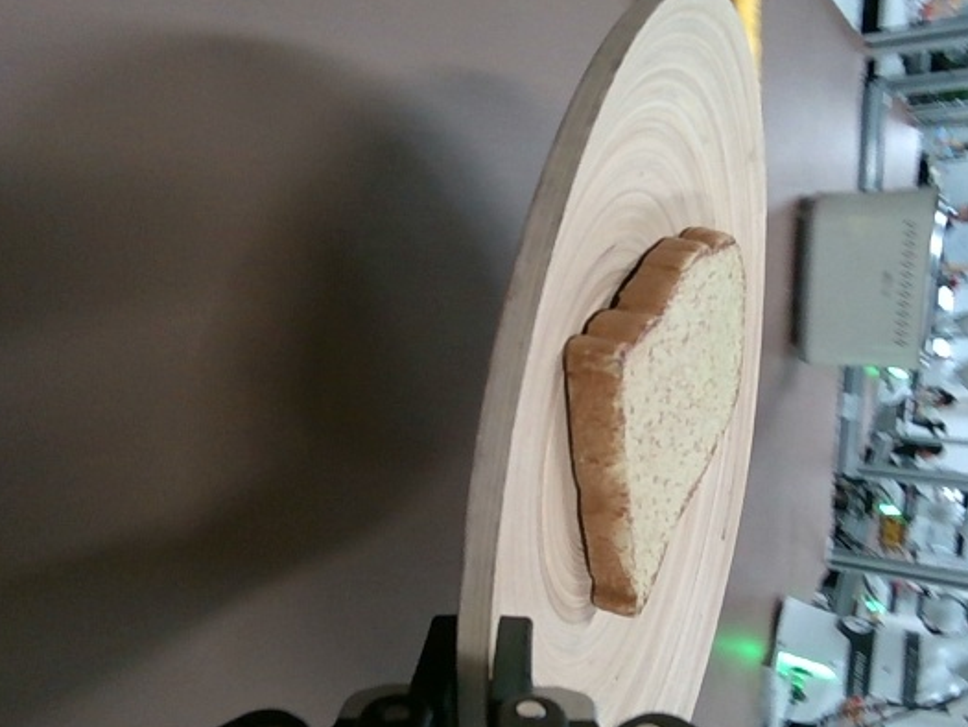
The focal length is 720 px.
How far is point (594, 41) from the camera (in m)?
0.396
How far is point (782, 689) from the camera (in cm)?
111.6
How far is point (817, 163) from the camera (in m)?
1.097
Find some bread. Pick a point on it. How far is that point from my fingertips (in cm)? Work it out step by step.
Where the fingertips would meet: pixel (479, 686), depth ~ 16.4 cm
Bread: pixel (651, 369), depth ~ 20.9 cm
Ahead = object depth - fingertip depth = 20.9 - 16.4 = 4.5 cm
Right of the fingertips ~ 4.8 cm
Down from the fingertips ~ -7.6 cm
Distance = sqrt(ahead**2 + right**2 + down**2) = sqrt(4.5**2 + 4.8**2 + (-7.6)**2) = 10.1 cm
